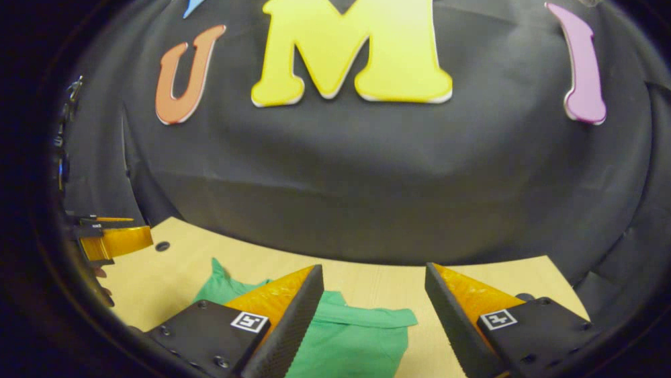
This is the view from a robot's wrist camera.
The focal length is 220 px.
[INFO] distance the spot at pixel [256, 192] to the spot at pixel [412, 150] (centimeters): 31.8
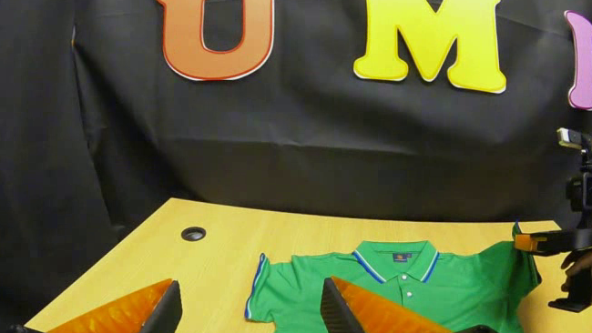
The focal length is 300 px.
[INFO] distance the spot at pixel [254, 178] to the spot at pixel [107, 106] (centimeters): 44.0
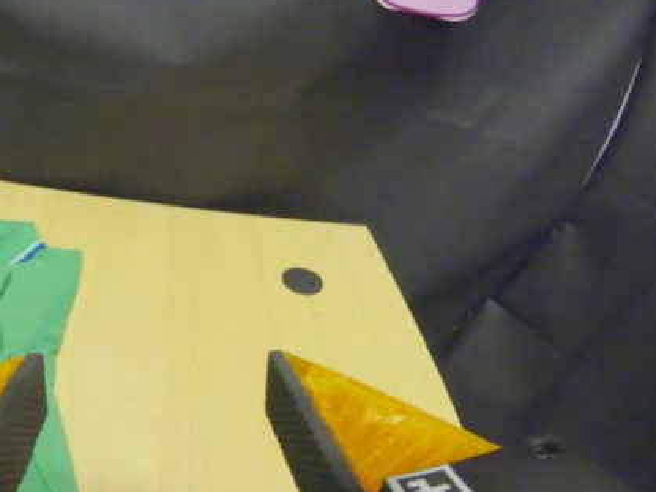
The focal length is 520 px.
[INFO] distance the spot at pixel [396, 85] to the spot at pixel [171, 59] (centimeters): 29.9
